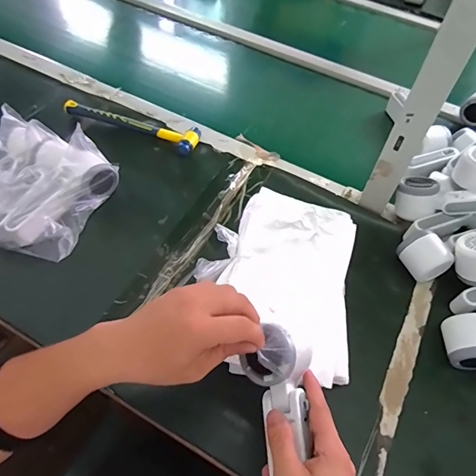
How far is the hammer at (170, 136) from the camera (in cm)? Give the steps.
Opposite edges: (65, 110), (199, 141)
True size across the view: about 24.0 cm
Apparent size = sqrt((199 - 65)^2 + (141 - 110)^2) = 138 px
Focal length: about 390 px
Distance = focal length * true size / apparent size = 390 * 24.0 / 138 = 67.8 cm
